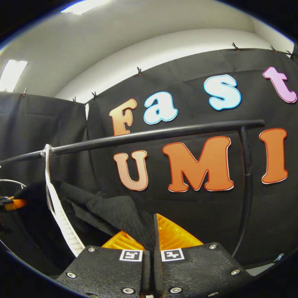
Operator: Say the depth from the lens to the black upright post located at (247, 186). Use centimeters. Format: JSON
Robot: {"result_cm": 18.2}
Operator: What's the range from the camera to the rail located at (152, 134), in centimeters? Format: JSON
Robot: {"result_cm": 20.7}
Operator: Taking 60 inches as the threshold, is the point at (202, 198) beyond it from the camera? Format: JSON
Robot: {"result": false}
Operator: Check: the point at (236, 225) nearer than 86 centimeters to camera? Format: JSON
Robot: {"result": true}
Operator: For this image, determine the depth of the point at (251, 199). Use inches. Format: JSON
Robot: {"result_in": 7.0}
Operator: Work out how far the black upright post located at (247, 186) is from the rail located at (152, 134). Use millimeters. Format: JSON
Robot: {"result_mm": 204}
